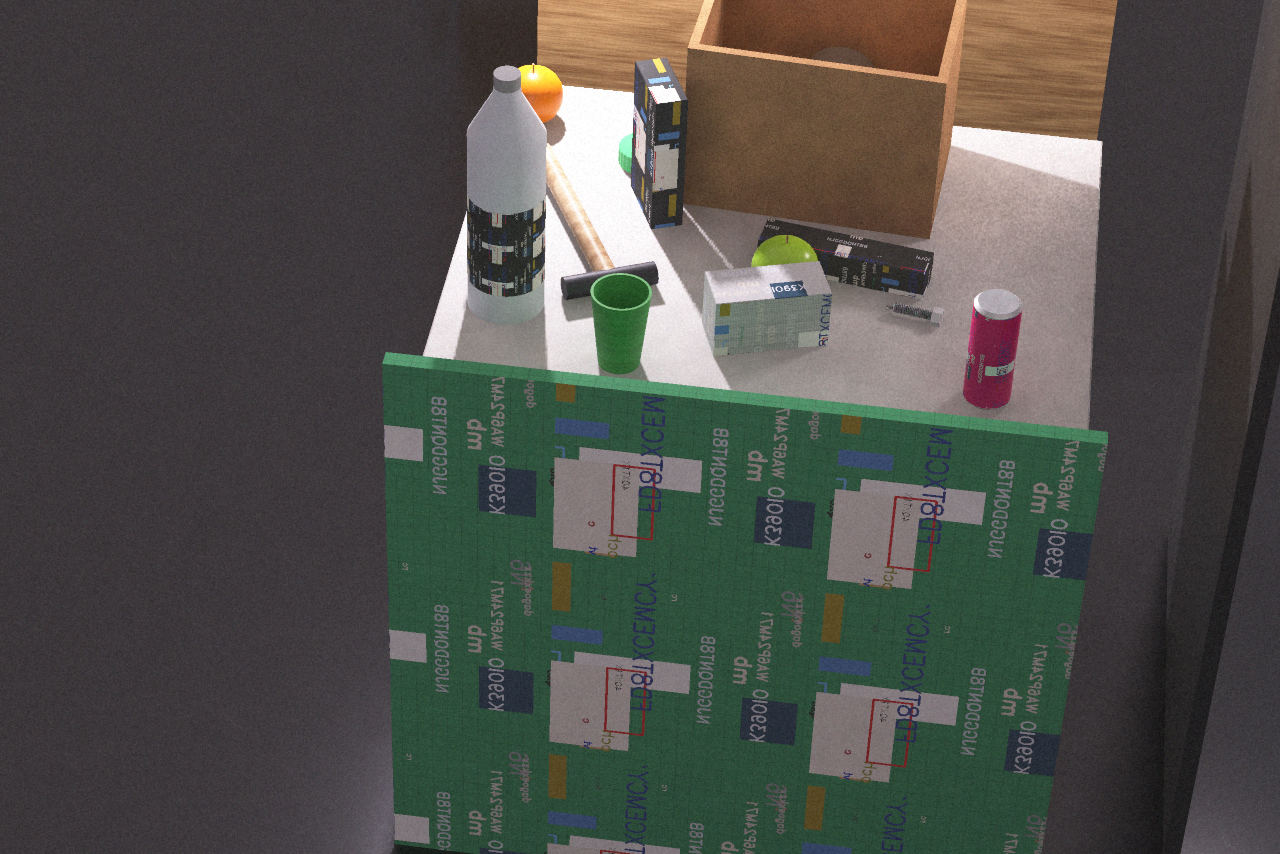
Camera distance of the box at <766, 308>? Answer: approx. 3.59 metres
Guess how far the hammer at <586, 237> is from the lens. Answer: approx. 3.74 metres
From the camera, how far is pixel <822, 230>? Answer: approx. 3.74 metres
Find the real distance, not the image one, between the box at <766, 308> and the hammer at <586, 237>. Answer: approx. 0.27 metres
So how far away from us is pixel <625, 86> in this picture? Answer: approx. 4.39 metres
